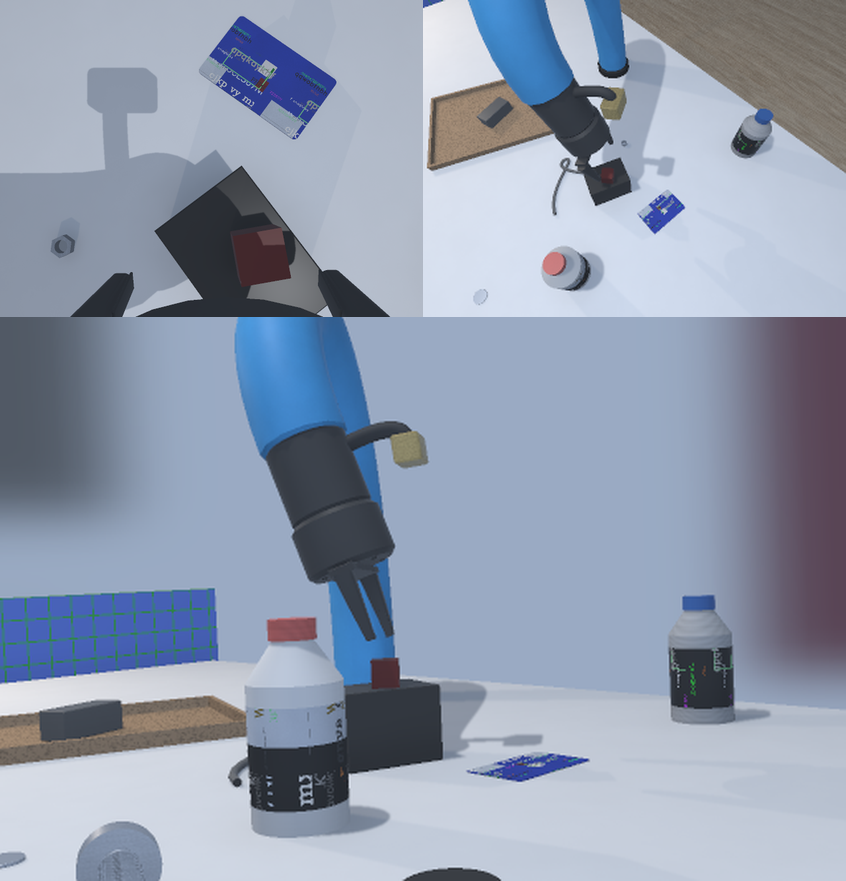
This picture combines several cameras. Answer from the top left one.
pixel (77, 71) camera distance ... 9.7 inches
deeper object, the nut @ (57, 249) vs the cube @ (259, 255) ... the nut
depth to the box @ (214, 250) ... 6.8 inches
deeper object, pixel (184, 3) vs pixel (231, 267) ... pixel (184, 3)
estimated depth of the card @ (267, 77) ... 9.7 inches
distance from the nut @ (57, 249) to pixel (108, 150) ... 2.9 inches
